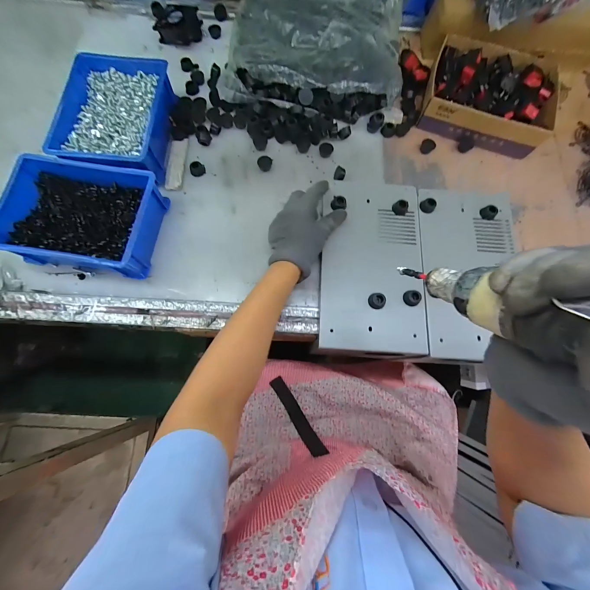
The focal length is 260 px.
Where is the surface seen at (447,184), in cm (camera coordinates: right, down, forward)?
(26.3, -19.1, 45.8)

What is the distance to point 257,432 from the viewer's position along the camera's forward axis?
448 mm

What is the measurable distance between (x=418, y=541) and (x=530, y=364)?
155 millimetres

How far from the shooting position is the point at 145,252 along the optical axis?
387 millimetres

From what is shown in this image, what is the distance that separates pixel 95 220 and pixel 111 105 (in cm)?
20.1

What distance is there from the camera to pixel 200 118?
469 mm

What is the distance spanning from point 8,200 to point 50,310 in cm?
15.8

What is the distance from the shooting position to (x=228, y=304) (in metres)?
0.394

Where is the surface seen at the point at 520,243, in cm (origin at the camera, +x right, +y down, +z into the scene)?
(37.1, -8.5, 43.5)

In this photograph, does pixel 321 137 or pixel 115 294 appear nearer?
pixel 115 294

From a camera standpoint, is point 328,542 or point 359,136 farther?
point 359,136

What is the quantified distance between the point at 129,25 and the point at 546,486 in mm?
918

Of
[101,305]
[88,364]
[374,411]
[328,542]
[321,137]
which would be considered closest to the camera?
[328,542]

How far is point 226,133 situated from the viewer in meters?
0.464

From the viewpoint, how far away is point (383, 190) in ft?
1.439

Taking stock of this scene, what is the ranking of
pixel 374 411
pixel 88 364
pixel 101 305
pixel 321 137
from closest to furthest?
pixel 101 305, pixel 321 137, pixel 374 411, pixel 88 364

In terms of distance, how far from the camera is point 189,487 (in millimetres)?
187

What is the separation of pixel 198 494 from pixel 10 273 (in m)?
0.450

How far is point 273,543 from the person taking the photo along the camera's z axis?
19.0cm

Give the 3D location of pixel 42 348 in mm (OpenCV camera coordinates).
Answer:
(-962, 204, 1010)

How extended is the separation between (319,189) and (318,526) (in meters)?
0.383

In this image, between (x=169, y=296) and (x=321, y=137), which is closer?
(x=169, y=296)

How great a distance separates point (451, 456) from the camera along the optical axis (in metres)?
0.474
